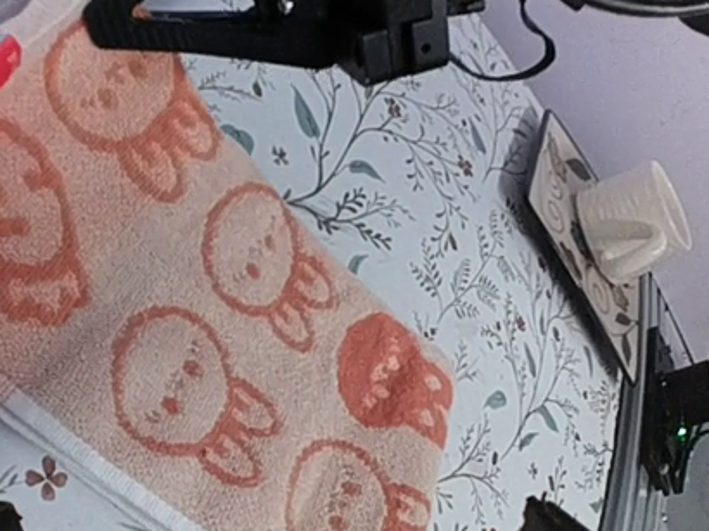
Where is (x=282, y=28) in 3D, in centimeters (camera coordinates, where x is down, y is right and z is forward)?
(-7.5, -2.1, 17.6)

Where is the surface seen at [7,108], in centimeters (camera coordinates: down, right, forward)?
(-4.9, -10.7, 15.6)

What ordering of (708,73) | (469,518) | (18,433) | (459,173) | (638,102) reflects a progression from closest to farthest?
(18,433)
(469,518)
(459,173)
(708,73)
(638,102)

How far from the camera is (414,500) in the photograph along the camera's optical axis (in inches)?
8.62

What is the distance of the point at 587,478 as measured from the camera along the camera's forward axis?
1.284 ft

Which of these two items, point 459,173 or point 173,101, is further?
point 459,173

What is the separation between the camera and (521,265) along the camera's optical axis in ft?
1.381

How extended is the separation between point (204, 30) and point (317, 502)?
0.164 meters

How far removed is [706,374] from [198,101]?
53.8 centimetres

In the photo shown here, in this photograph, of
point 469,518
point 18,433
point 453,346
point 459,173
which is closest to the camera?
point 18,433

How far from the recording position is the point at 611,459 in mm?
435

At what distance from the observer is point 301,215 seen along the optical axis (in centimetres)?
26.9

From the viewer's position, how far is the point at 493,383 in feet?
1.109

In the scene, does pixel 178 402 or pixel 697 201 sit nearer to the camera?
pixel 178 402

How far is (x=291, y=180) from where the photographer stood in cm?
27.3

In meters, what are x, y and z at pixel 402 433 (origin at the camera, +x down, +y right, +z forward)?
(0.067, 0.020, 0.232)

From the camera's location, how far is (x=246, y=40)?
17.5cm

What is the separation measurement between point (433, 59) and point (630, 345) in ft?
1.415

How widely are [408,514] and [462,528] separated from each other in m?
0.077

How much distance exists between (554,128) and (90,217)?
1.668ft

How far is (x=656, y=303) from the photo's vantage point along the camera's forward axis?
689mm

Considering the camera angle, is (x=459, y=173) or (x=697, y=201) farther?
(x=697, y=201)

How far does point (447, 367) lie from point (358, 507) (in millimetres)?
83
